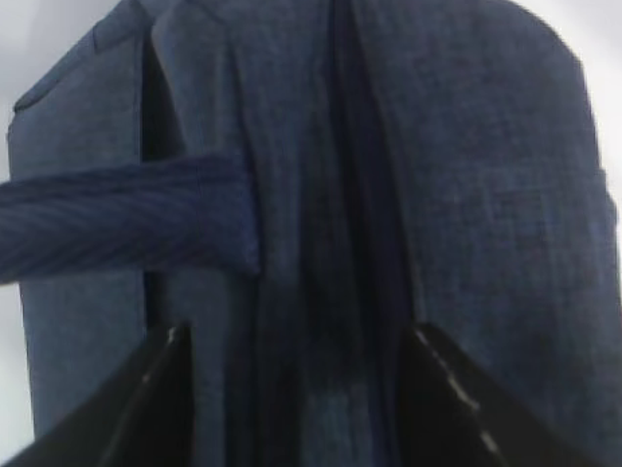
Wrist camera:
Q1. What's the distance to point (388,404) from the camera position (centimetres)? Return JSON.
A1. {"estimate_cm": 11.8}

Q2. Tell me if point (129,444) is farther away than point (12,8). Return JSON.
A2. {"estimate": false}

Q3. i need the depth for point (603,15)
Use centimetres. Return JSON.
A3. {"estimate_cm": 39.1}

